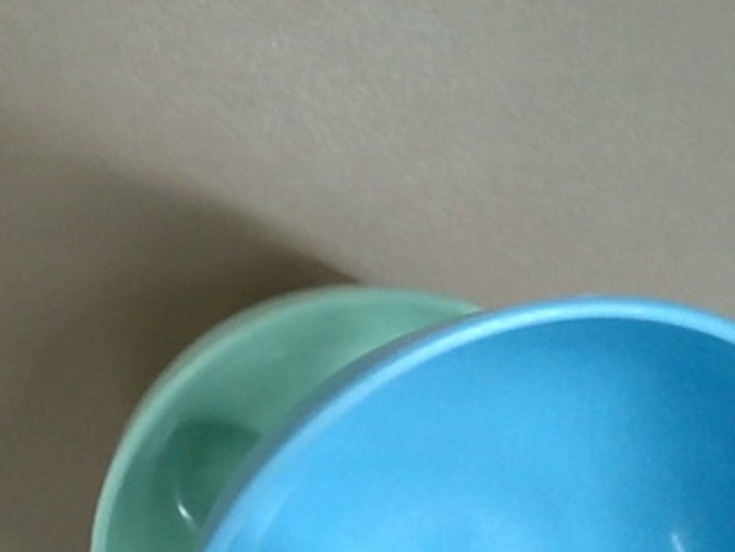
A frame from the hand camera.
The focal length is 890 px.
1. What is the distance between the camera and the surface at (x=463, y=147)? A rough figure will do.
0.26 meters
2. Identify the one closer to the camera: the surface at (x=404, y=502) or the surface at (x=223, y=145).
the surface at (x=404, y=502)
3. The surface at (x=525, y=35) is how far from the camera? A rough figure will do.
0.26 meters
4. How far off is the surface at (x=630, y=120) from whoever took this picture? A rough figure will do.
0.28 meters
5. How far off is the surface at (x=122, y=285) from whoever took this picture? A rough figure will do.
0.24 meters
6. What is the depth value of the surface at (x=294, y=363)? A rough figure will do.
0.23 meters
